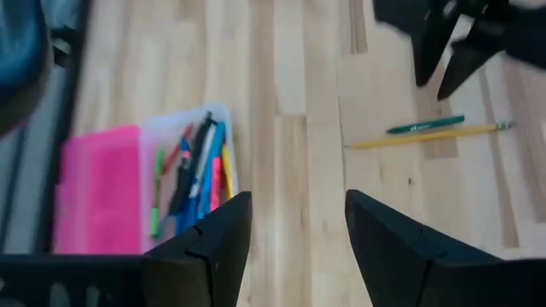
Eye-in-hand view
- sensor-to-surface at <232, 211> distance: 0.084 meters
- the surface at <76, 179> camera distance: 0.421 meters
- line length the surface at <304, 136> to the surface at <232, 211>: 0.295 meters
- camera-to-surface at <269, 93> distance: 0.397 meters
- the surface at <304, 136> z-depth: 0.371 meters
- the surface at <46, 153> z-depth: 0.446 meters
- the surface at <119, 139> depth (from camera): 0.425 meters
